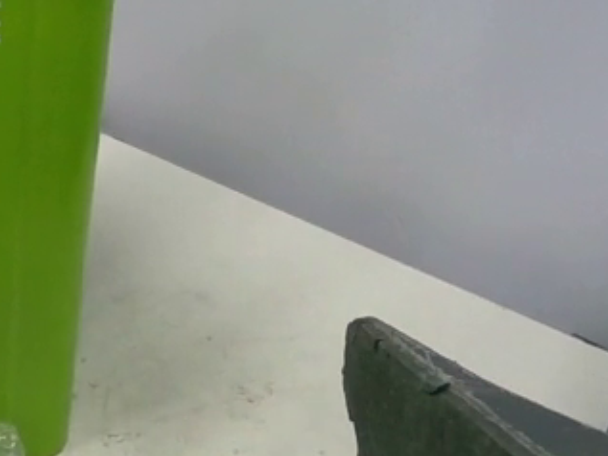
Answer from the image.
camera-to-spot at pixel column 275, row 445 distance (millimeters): 594
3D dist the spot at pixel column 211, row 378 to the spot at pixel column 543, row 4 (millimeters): 410
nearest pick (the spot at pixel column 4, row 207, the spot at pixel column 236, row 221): spot at pixel column 4, row 207
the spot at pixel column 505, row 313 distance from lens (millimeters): 789
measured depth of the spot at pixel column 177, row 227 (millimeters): 814
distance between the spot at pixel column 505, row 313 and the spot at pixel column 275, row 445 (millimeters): 286
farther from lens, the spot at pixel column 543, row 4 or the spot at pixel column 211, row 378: spot at pixel column 543, row 4
